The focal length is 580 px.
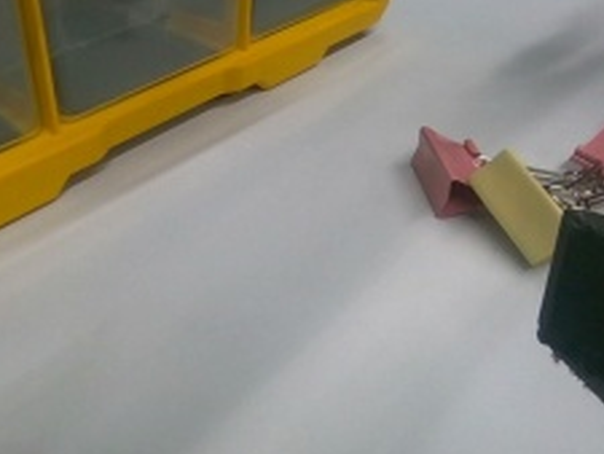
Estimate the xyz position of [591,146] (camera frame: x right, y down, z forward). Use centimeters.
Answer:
(13.0, -3.7, 28.8)

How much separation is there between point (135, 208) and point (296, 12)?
0.169m

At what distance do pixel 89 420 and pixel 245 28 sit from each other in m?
0.215

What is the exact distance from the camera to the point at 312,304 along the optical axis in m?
0.213

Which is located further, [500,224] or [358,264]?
[500,224]

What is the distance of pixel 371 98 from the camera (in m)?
0.334

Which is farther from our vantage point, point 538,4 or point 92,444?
point 538,4

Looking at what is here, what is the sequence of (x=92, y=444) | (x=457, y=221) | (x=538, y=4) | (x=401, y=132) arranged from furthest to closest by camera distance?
(x=538, y=4) > (x=401, y=132) > (x=457, y=221) > (x=92, y=444)

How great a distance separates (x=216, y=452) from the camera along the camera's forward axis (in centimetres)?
16.7

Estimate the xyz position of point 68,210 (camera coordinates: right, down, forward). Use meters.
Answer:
(-0.099, -0.007, 0.235)

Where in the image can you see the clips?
(562,184)

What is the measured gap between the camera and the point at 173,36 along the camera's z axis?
0.267m

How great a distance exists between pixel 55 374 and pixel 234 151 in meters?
0.141

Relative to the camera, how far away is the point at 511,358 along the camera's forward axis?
0.207 meters

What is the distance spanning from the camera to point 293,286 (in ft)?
0.718

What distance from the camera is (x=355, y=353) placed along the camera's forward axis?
0.656 feet

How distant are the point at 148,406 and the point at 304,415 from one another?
0.047 metres

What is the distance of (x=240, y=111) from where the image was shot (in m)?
0.309
